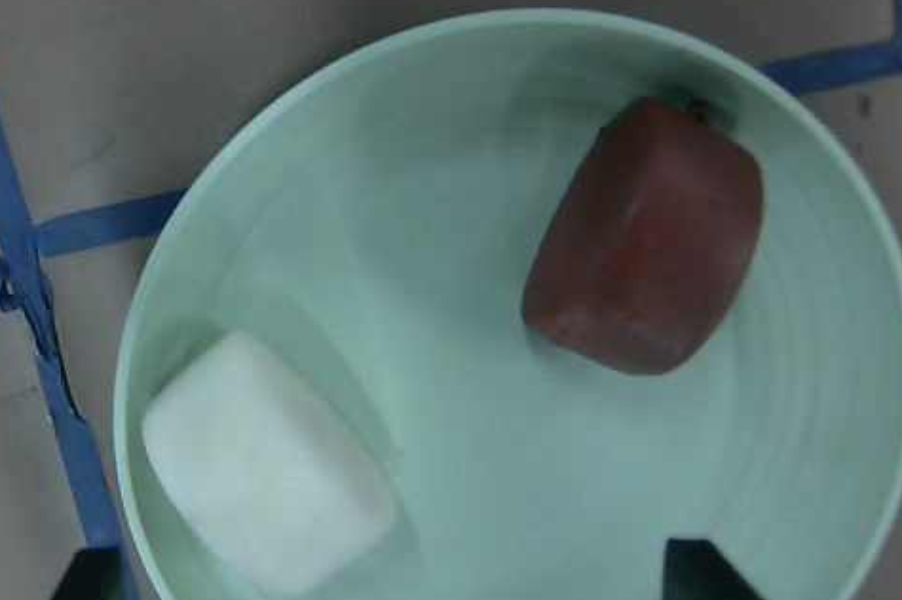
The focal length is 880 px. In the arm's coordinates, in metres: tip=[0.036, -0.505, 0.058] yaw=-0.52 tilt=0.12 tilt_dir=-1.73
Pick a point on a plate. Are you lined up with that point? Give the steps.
Plate: at (466, 420)
Going straight down, the gripper lands at: (359, 436)
Offset right in the picture ≈ 0.028 m
Offset up in the picture ≈ -0.001 m
Picture right, in the arm's axes = (cos(yaw), sin(yaw)) = (cos(-0.52), sin(-0.52)) = (0.868, -0.497)
Picture up, in the arm's axes = (-sin(yaw), cos(yaw)) = (0.497, 0.868)
Move = offset right × picture right + offset up × picture up = 0.028 × (0.868, -0.497) + (-0.001) × (0.497, 0.868) = (0.024, -0.015) m
Goal = tip + move = (0.036, -0.505) + (0.024, -0.015) = (0.060, -0.520) m
Distance to move = √(0.024² + (-0.015)²) = 0.028 m
Lined up (within 0.02 m)? 0.028 ≥ 0.02, so no
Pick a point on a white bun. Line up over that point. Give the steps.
White bun: at (268, 464)
Going straight down, the gripper lands at: (359, 436)
Offset right in the picture ≈ -0.022 m
Offset up in the picture ≈ -0.001 m
Picture right, in the arm's axes = (cos(yaw), sin(yaw)) = (cos(-0.52), sin(-0.52)) = (0.868, -0.497)
Picture up, in the arm's axes = (-sin(yaw), cos(yaw)) = (0.497, 0.868)
Move = offset right × picture right + offset up × picture up = -0.022 × (0.868, -0.497) + (-0.001) × (0.497, 0.868) = (-0.020, 0.010) m
Goal = tip + move = (0.036, -0.505) + (-0.020, 0.010) = (0.016, -0.495) m
Distance to move = √((-0.020)² + 0.010²) = 0.022 m
Lined up before the move (within 0.02 m)? 0.022 ≥ 0.02, so no
